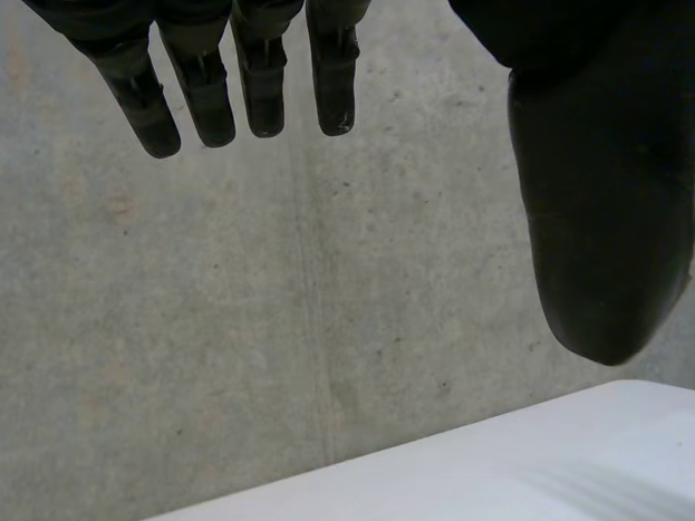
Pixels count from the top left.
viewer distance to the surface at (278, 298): 25.4 inches
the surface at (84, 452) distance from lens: 21.2 inches
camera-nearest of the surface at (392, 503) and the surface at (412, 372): the surface at (392, 503)
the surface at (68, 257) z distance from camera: 21.5 inches
